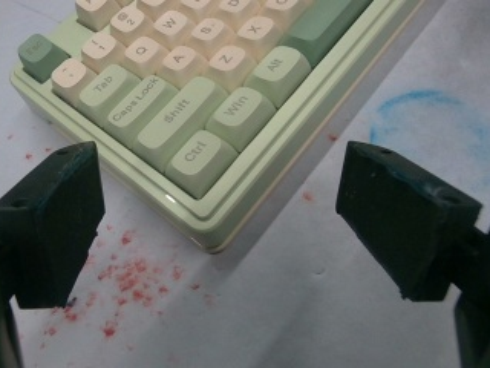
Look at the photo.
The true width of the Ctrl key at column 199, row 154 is 2.1 cm.
